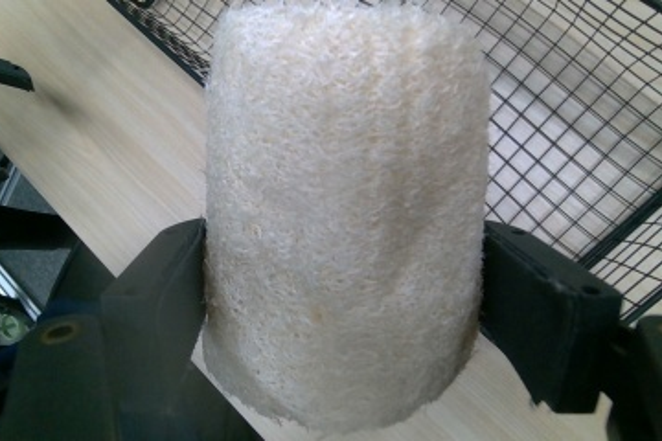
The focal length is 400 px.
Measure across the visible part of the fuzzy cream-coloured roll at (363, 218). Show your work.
Actual span ≈ 5.5 cm
Edge pixels: (209, 215), (483, 221)
Apparent span = √((483 - 209)² + (221 - 215)²) = 274 px
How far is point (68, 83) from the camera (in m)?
0.364
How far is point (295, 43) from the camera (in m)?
0.064
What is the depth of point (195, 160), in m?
0.319
